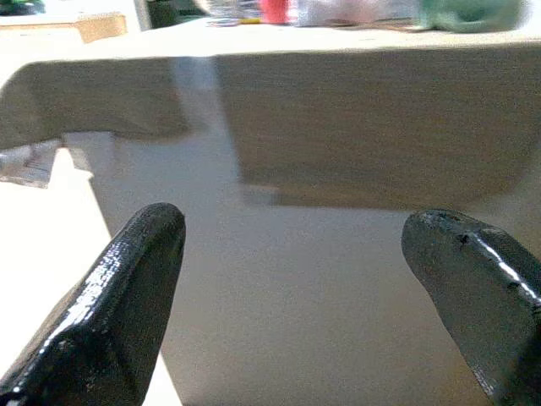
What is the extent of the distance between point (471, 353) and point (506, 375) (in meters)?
0.010

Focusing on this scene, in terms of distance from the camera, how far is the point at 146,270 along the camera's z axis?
71 millimetres

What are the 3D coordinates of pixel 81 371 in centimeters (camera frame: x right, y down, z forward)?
(-3.0, 2.8, 5.5)

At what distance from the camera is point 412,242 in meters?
0.100

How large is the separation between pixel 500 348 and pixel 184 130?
15.29 inches

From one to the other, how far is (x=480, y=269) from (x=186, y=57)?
365 mm

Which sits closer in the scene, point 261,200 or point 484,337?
point 484,337

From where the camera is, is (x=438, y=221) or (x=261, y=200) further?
(x=261, y=200)

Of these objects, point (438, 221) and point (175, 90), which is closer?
point (438, 221)

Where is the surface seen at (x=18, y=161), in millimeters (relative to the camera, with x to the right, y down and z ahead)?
(-309, -46, 418)

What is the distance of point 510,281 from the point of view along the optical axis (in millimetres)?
64

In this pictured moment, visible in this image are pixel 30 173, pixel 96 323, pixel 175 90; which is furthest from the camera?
pixel 30 173

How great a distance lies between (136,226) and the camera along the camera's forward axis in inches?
3.07

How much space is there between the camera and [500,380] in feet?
0.227

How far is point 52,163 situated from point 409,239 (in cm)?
47.6

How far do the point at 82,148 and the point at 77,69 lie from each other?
104 mm

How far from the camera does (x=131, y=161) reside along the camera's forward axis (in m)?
0.449

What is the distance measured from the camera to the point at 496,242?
2.83 inches

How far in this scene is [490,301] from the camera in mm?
69

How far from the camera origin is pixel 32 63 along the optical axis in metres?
0.393

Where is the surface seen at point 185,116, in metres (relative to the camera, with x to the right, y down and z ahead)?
(-0.098, -0.097, 0.399)

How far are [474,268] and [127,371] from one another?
75 millimetres

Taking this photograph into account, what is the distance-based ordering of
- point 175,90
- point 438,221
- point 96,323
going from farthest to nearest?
point 175,90
point 438,221
point 96,323
